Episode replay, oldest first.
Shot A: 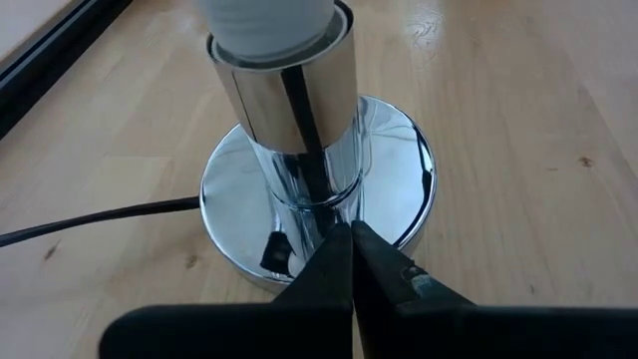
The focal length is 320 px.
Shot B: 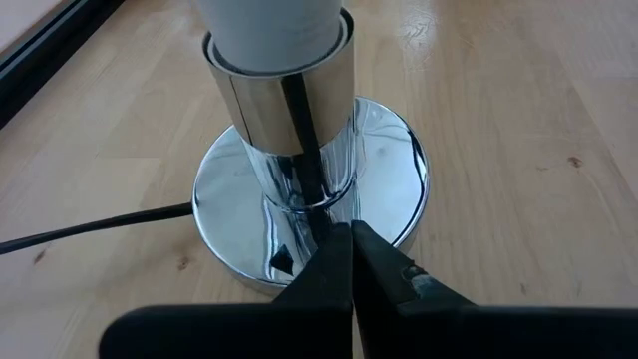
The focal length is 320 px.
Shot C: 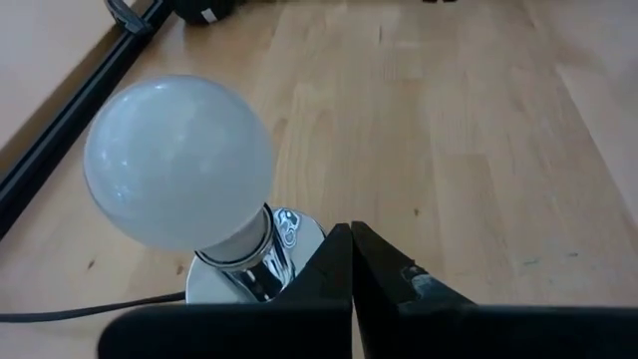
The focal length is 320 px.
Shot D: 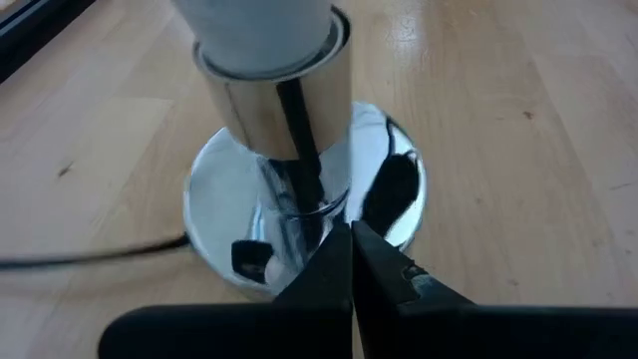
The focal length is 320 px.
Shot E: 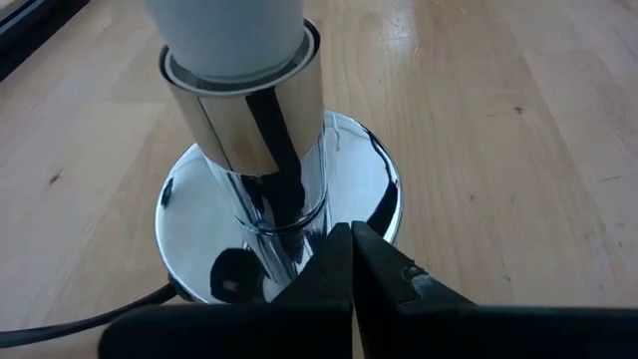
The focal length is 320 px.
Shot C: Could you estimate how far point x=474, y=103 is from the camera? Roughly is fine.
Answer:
30 centimeters
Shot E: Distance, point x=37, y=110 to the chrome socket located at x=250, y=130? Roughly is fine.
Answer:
18 centimeters
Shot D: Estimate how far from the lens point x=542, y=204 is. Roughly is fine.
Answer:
13 centimeters
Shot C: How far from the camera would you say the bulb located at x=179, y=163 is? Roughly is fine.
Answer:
9 centimeters
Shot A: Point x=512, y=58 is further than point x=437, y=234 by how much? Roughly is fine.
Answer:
5 centimeters
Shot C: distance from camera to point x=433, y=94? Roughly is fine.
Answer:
31 centimeters
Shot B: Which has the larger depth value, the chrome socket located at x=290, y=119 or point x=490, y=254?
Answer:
point x=490, y=254
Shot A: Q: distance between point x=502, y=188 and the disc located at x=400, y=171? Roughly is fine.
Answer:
4 centimeters
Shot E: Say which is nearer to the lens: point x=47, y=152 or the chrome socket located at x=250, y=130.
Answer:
the chrome socket located at x=250, y=130
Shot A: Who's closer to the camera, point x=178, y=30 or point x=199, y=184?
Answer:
point x=199, y=184
